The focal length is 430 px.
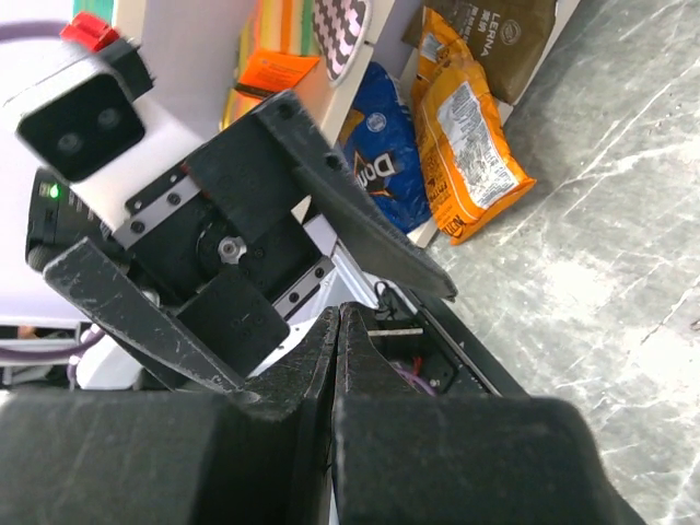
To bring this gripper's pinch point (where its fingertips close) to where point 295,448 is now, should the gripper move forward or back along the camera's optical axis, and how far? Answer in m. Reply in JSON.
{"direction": "back", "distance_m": 0.098}

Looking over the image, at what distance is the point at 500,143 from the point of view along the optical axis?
46.7 centimetres

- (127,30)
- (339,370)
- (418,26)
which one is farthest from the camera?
(418,26)

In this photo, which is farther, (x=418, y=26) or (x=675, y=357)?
(x=418, y=26)

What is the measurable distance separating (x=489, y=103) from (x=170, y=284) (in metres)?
0.417

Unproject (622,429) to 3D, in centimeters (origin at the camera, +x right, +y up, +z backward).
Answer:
(25.0, -16.0, -40.1)

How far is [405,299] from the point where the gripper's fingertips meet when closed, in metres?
0.548

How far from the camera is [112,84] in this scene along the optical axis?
0.167 meters

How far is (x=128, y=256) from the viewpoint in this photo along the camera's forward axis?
18.7 centimetres

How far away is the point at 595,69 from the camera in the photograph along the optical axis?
45.4 centimetres

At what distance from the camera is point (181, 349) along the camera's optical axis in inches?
6.46

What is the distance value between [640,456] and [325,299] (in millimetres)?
623

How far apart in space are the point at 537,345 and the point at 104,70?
47.2 centimetres

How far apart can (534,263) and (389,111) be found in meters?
0.313

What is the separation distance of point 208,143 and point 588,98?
1.406ft

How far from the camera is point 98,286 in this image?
16.4 cm

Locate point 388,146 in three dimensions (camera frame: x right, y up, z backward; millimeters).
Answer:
(46, 169, -636)

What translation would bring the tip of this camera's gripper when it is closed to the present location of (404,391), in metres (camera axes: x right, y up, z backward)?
(0.013, -0.004, 0.075)

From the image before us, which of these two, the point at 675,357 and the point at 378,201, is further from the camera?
the point at 378,201

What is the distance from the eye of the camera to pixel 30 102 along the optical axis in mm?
151

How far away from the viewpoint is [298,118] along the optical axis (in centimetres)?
20.0

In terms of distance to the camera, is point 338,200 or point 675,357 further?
point 675,357

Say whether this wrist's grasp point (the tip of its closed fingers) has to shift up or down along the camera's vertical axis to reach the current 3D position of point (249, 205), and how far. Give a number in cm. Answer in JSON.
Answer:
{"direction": "up", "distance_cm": 4.5}

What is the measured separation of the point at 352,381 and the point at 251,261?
0.493 feet

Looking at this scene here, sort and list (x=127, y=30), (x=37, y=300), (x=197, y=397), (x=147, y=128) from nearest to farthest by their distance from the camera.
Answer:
(x=197, y=397), (x=147, y=128), (x=127, y=30), (x=37, y=300)

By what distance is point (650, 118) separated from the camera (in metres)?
0.405

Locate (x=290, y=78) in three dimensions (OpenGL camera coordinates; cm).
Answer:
(-8.4, 22.6, -53.2)
